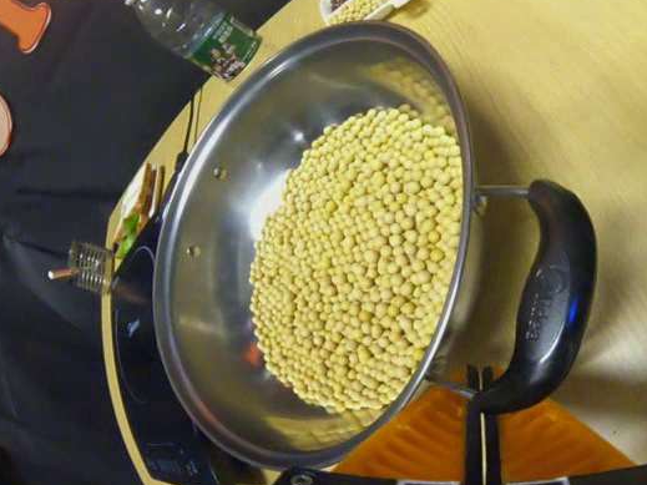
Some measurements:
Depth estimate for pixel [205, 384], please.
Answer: 0.243 m.
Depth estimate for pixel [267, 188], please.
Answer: 0.299 m.
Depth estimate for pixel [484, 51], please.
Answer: 0.205 m.
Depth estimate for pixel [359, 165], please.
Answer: 0.235 m.
